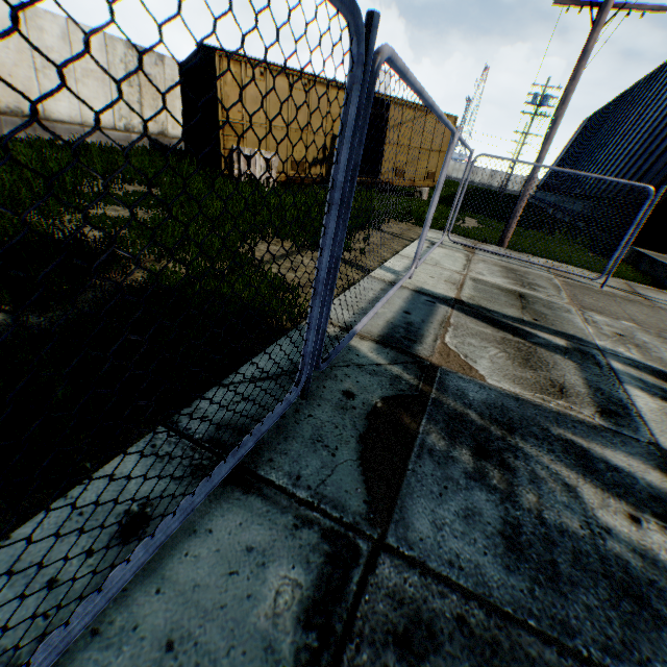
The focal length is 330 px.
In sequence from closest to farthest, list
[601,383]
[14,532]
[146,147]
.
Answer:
1. [14,532]
2. [601,383]
3. [146,147]

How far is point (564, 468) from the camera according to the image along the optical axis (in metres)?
2.40

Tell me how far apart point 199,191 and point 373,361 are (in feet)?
25.3

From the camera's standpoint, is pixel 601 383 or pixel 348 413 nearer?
pixel 348 413

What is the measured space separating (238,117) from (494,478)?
1237 centimetres

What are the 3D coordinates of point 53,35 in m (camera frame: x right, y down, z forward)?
(-8.76, -9.31, 10.44)

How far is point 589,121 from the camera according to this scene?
40.7 meters

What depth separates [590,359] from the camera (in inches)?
164

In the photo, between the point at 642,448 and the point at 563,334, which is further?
the point at 563,334

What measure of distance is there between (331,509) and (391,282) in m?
4.00

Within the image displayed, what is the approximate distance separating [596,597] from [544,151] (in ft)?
34.8

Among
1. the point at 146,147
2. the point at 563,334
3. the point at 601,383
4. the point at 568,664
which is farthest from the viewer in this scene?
the point at 146,147

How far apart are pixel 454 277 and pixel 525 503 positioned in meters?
4.77

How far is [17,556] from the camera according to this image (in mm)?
1373

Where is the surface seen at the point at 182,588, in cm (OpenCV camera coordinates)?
(-62, 106, 138)

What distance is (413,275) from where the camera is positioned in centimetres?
584

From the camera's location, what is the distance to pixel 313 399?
254 cm

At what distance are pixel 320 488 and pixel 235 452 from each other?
0.53 metres

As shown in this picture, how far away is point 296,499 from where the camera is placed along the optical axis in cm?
181

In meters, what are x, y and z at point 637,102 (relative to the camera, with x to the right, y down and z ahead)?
(22.47, -17.08, 24.67)

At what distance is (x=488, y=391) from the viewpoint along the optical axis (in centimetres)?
309

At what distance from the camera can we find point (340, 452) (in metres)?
2.15

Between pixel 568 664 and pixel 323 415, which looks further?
pixel 323 415
